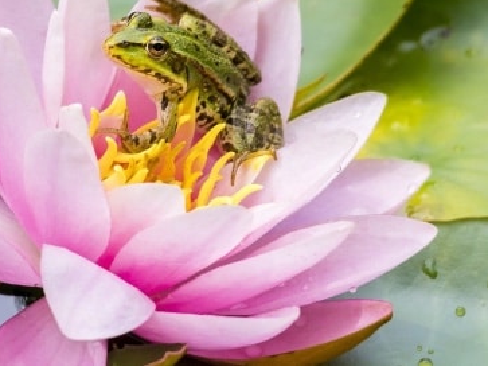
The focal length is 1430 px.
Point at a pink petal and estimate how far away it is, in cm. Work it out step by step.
Pixel: (350, 261)
Endpoints: (234, 312), (428, 224)
Size in the image = √((428 - 234)² + (312 - 224)²) = 213 px
Real size ≈ 4.2 cm
Distance from the camera = focal length · real size / size in the image = 1430 · 4.2 / 213 = 28.2 cm
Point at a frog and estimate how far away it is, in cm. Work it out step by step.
Pixel: (188, 69)
Endpoints: (125, 16), (276, 155)
Size in the image = √((276 - 125)² + (155 - 16)²) = 205 px
Real size ≈ 4.4 cm
Distance from the camera = focal length · real size / size in the image = 1430 · 4.4 / 205 = 30.7 cm
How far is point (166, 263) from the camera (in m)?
0.274
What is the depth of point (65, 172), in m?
0.266
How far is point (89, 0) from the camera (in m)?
0.302
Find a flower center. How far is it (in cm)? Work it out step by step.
Pixel: (175, 159)
Endpoints: (90, 133), (261, 186)
Size in the image = √((261 - 90)² + (186 - 133)²) = 179 px
Real size ≈ 3.8 cm
Distance from the camera = focal length · real size / size in the image = 1430 · 3.8 / 179 = 30.4 cm
